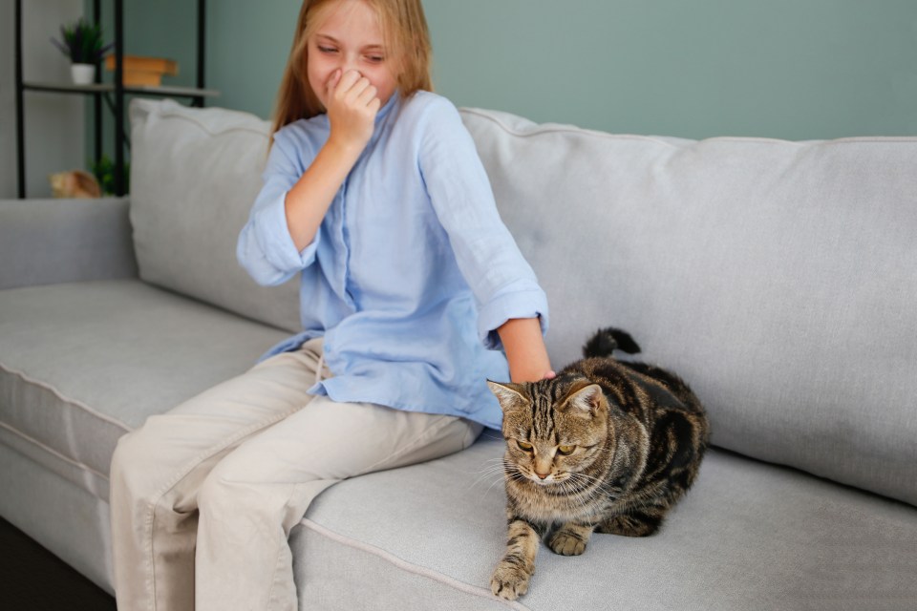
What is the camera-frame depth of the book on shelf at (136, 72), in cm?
288.5
